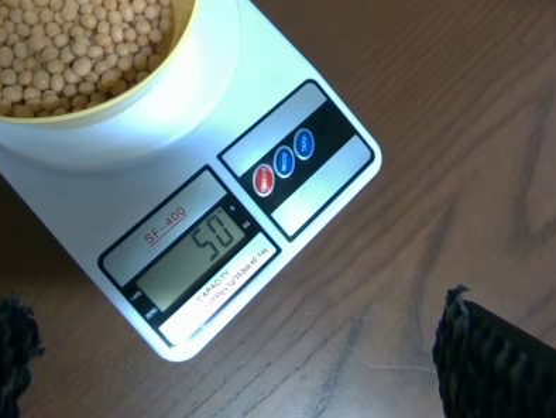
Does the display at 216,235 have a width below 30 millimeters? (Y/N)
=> Y
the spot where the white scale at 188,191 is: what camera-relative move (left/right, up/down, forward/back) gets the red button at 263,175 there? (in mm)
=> 36 millimeters left, 7 millimeters down, 10 millimeters back
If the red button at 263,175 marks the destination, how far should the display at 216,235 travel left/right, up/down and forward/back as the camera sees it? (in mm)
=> 22 millimeters right, 28 millimeters up, 10 millimeters forward
